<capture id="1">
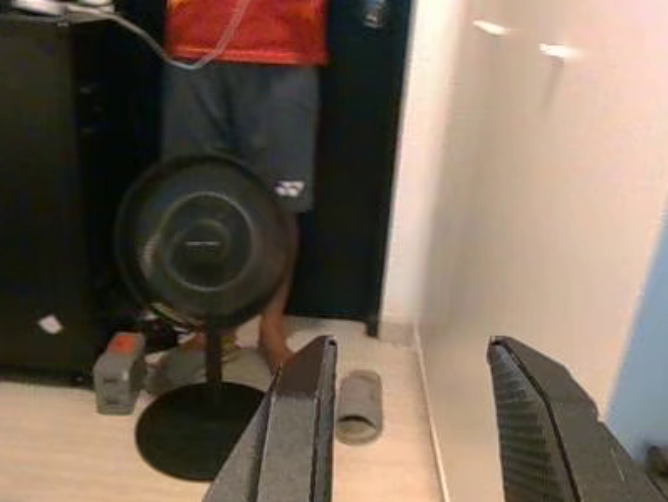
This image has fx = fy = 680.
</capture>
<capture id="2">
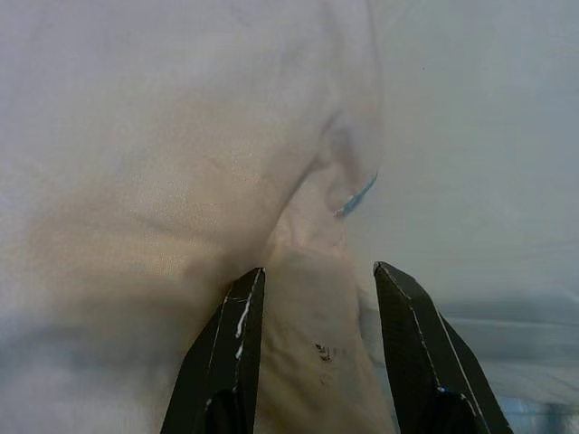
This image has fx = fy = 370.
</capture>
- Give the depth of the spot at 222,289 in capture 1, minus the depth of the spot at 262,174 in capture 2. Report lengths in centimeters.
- 122.8 centimetres
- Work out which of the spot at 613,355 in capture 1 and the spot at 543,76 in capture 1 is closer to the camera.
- the spot at 613,355 in capture 1
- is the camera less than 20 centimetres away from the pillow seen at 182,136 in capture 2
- yes
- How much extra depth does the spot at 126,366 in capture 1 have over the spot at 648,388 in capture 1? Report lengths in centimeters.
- 96.8 centimetres
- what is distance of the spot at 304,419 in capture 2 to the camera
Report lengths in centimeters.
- 10.6 centimetres
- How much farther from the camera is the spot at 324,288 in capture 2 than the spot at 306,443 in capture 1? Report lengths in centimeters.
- 3.6 centimetres
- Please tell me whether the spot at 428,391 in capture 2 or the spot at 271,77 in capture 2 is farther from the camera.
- the spot at 271,77 in capture 2
